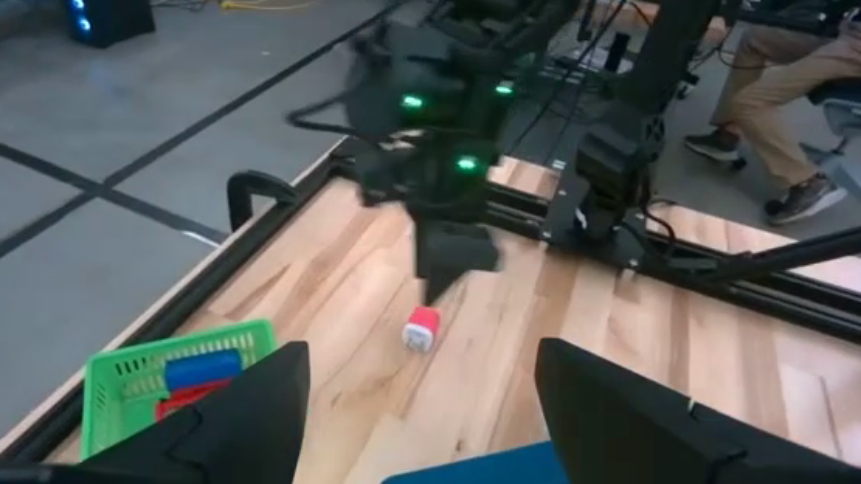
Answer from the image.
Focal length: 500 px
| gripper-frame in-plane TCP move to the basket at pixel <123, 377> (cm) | left 23.7, down 17.7 |
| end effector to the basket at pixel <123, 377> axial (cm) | 28.0 |
